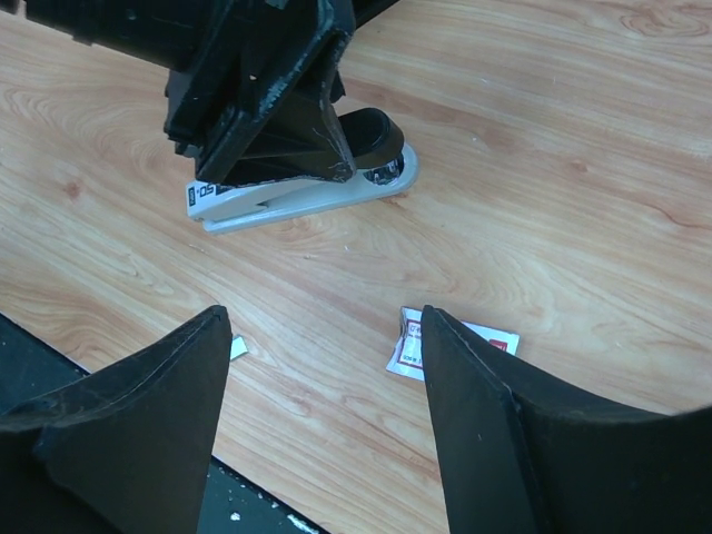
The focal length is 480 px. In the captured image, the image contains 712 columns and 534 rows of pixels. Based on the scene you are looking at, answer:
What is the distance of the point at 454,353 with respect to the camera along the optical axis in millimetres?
108

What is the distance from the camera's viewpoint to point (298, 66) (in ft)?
0.513

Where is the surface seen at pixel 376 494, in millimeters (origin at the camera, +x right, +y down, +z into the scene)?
(12, 134, 282)

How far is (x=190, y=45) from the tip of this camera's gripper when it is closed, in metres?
0.107

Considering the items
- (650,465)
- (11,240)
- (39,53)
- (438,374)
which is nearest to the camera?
(650,465)

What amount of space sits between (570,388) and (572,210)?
0.740ft

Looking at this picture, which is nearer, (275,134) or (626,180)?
(275,134)

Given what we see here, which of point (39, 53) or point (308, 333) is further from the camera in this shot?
point (39, 53)

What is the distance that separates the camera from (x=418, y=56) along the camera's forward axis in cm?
32.6

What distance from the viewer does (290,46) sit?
0.158 m

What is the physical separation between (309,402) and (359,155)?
15.5 cm

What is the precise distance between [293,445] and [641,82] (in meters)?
0.304

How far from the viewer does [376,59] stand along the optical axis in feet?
1.092

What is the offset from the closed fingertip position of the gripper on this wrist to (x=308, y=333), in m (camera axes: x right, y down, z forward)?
(-0.015, 0.026, 0.160)

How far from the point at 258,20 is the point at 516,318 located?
0.695 ft

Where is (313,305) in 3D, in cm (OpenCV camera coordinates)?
(-2.8, 2.5, 31.2)

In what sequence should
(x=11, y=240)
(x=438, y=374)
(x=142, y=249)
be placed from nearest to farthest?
(x=438, y=374) < (x=142, y=249) < (x=11, y=240)

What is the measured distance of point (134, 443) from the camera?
7.4 cm

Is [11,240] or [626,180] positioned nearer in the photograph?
[626,180]

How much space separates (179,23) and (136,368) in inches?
4.90

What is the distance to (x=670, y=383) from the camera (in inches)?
10.30

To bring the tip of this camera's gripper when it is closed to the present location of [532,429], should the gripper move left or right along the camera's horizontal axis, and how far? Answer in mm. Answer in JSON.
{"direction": "right", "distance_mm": 40}

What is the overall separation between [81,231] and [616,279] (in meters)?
0.375

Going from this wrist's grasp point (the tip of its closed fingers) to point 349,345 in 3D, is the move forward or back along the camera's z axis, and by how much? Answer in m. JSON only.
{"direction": "forward", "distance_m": 0.153}

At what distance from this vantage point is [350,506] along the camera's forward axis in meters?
0.284

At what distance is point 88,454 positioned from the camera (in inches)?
2.37

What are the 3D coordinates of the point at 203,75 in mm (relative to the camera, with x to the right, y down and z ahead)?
(-55, -69, 168)
